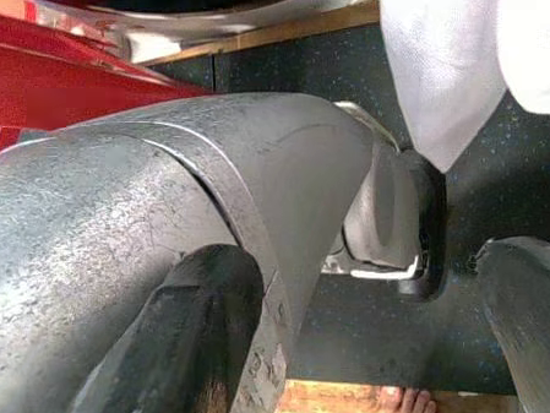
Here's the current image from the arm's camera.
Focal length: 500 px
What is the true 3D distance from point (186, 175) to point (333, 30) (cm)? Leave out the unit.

60.1

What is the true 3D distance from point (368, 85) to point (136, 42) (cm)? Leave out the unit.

38.9

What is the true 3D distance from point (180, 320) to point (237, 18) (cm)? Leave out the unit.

70.1

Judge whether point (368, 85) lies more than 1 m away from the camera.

No.

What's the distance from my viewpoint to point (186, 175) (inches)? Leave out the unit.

5.1

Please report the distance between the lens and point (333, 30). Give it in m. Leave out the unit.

0.674

